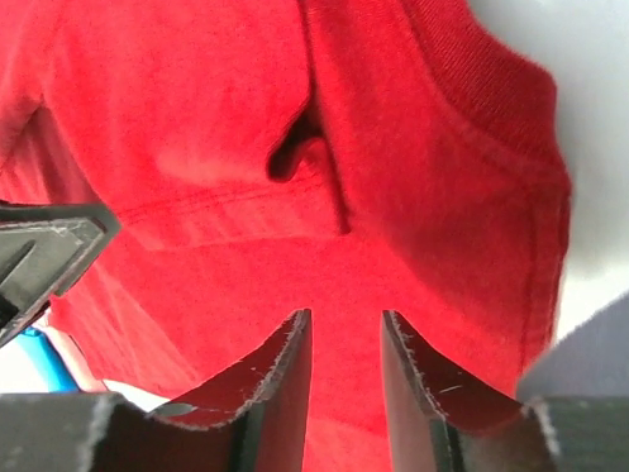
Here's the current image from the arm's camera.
Query: The hem at column 532, row 209 is how far from pixel column 246, row 253, in centimeters? Format: JSON
Result: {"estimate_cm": 14.3}
Query: What is the depth value of pixel column 210, row 249, in centimeters? Format: JSON
Result: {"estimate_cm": 26.6}
Query: How far away does the hem at column 532, row 209 sit from the point where this was shot, in centimeters? Format: JSON
Result: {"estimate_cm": 14.0}
Query: For my depth test, please say which of pixel column 246, row 253 and pixel column 514, row 141 is the farther object. Format: JSON
Result: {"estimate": "pixel column 246, row 253"}
Query: I'd like to know the distance between pixel column 210, row 249 and pixel column 514, row 141. Use centimeters. Format: JSON
Result: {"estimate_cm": 17.6}
Query: Say how far pixel column 37, row 299 is from pixel column 6, row 262. Use centimeters. Format: JSON
Result: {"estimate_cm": 2.6}
Query: camera to pixel column 63, row 70 distance pls
Use centimeters. Format: JSON
Result: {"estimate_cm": 27.7}
